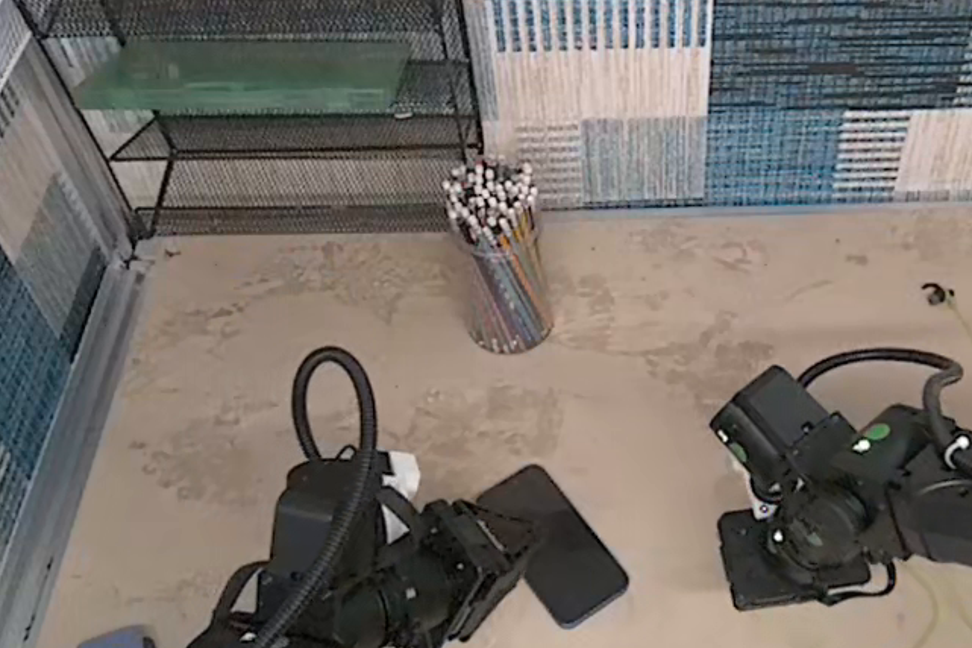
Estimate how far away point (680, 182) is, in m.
1.249
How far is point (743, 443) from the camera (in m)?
0.747
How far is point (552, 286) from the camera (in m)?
1.180
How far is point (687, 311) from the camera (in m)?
1.157
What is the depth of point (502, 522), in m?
0.822
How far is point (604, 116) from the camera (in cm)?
117.8
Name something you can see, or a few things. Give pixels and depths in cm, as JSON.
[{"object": "black wire shelf rack", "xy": [243, 59], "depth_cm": 108.9}, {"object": "green board on shelf", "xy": [164, 78], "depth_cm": 99.6}]
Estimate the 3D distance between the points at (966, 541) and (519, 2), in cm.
68.8
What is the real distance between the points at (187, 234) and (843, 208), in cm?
71.9
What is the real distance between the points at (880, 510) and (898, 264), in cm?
59.0
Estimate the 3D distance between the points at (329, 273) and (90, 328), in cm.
26.1
